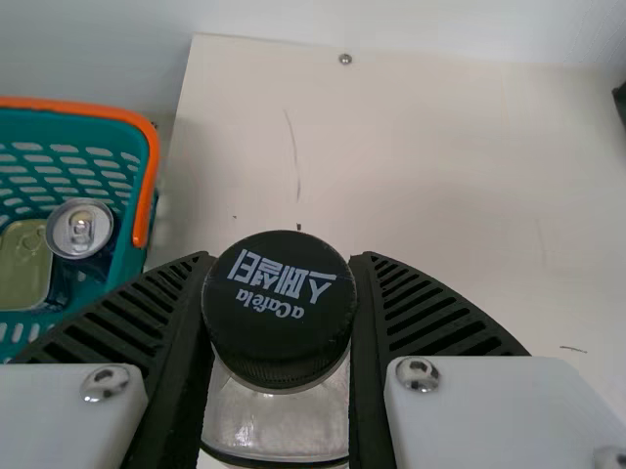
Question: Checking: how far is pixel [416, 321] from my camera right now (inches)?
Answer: 3.6 inches

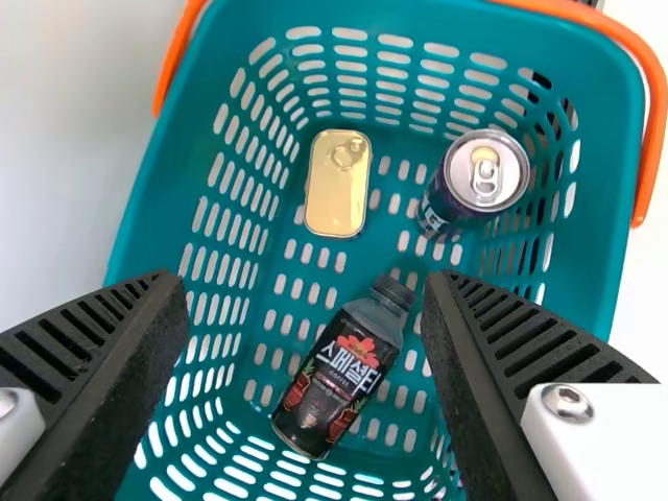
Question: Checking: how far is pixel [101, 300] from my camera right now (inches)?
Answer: 4.0 inches

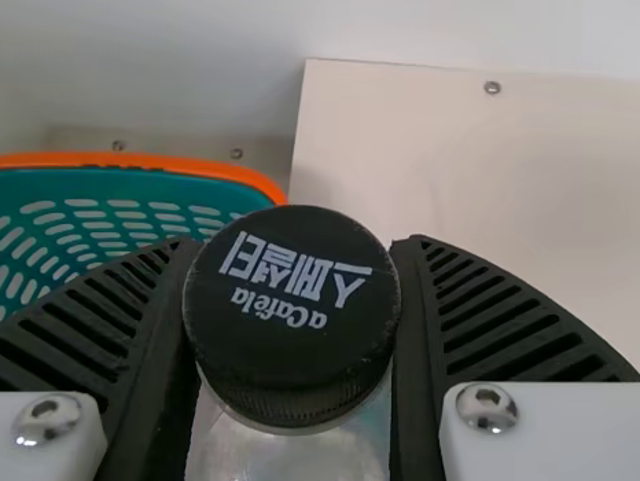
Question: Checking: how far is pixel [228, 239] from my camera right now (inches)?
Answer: 4.1 inches

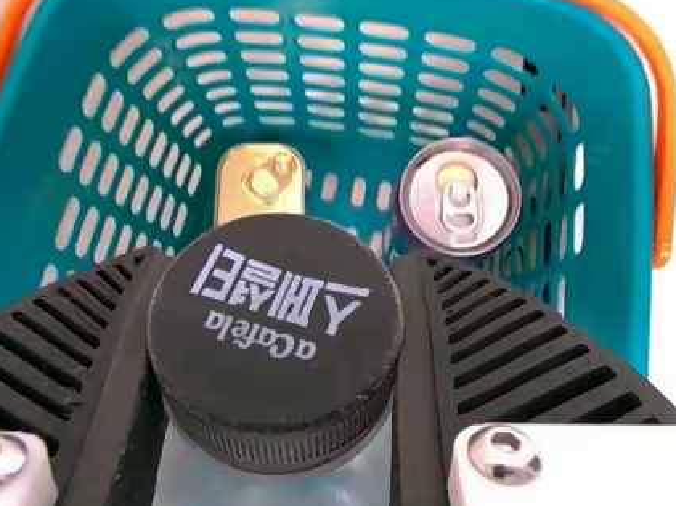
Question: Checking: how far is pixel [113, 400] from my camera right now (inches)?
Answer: 3.3 inches

